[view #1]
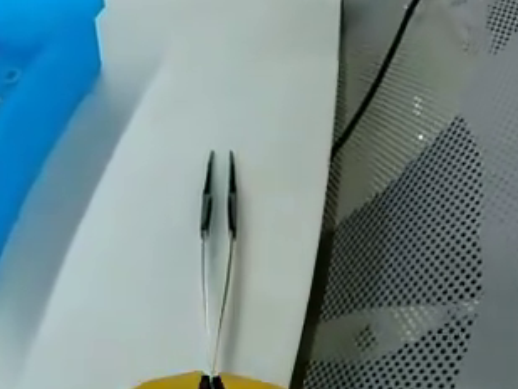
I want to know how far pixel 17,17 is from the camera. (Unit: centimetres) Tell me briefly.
15.5 cm, roughly.
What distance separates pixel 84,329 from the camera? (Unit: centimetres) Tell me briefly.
Somewhere near 13.2 cm.
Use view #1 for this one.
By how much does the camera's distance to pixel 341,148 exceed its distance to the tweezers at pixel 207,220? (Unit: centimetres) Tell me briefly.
Close to 6.1 cm.
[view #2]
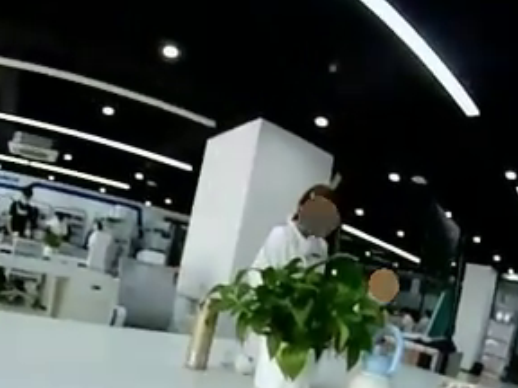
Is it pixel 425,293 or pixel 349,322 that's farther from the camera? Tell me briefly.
That's pixel 425,293.
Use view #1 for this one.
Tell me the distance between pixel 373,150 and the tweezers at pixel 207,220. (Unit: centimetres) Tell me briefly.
Around 11.6 cm.
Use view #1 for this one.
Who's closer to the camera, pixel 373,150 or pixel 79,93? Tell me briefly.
Pixel 79,93 is closer.
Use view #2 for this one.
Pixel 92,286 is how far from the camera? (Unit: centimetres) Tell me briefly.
About 245.6 cm from the camera.
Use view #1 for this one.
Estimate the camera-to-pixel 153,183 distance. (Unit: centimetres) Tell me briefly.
Somewhere near 16.7 cm.
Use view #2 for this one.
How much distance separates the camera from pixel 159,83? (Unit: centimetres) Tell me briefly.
It's about 332.3 cm away.
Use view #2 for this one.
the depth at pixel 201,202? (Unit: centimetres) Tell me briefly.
Roughly 372.6 cm from the viewpoint.
